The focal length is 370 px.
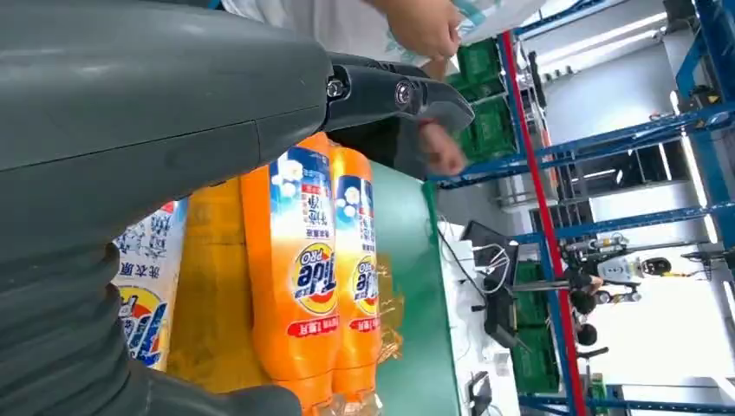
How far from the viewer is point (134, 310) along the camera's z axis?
208 millimetres

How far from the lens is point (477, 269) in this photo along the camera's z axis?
29.67 inches

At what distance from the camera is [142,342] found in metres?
0.210

